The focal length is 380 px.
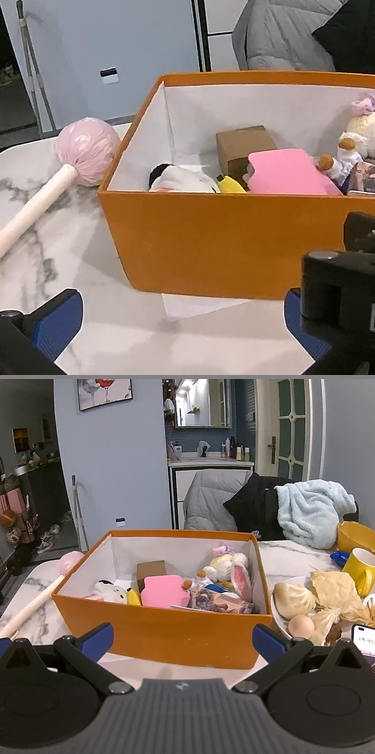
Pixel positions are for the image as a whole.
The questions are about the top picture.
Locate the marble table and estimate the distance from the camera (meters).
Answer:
(24, 240), 0.406 meters

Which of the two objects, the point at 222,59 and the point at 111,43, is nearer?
the point at 111,43

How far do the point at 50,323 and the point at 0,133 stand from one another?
2542mm

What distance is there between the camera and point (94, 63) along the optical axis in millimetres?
1807

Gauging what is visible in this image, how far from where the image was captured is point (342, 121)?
1.362 feet

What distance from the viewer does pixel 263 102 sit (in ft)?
1.375

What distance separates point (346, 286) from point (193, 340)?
24.5cm

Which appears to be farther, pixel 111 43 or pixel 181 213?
pixel 111 43

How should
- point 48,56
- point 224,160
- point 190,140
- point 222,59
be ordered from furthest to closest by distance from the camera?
point 222,59 > point 48,56 > point 190,140 > point 224,160

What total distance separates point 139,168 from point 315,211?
0.582 feet

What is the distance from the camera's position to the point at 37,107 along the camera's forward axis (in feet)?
5.760

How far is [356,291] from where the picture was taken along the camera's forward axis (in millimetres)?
68

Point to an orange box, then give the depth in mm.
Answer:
[236,250], 274 mm

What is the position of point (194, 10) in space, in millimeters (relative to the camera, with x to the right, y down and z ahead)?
(35, -902, 1766)

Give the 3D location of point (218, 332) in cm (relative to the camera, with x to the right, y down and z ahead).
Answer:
(2.5, 11.8, 29.3)

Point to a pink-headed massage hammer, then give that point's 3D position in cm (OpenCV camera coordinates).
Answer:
(24, 215), at (-18.0, 3.0, 38.8)

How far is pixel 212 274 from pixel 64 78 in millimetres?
1786

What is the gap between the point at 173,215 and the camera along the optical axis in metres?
0.263

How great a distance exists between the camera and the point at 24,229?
1.271 ft

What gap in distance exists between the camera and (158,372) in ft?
0.886
